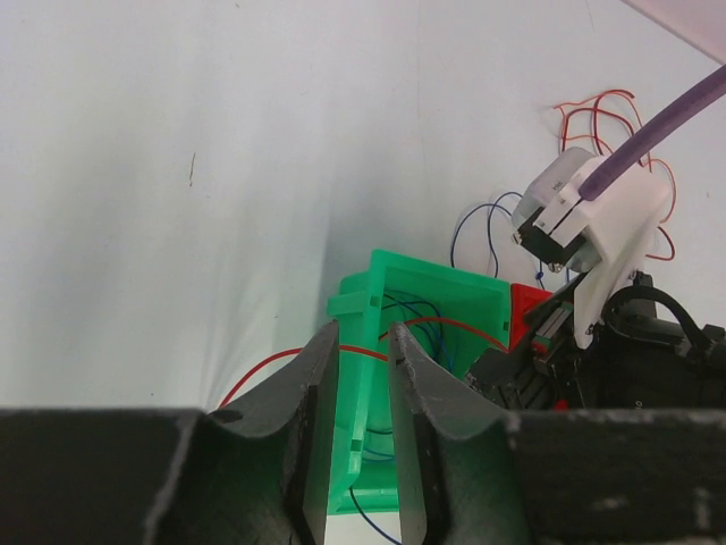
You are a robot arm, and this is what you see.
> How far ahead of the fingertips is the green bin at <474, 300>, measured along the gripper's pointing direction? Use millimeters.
The fingertips would draw level with the green bin at <474, 300> after a forward move of 126 mm.
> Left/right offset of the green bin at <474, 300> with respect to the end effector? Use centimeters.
The left-right offset of the green bin at <474, 300> with respect to the end effector is 9.3 cm to the right.
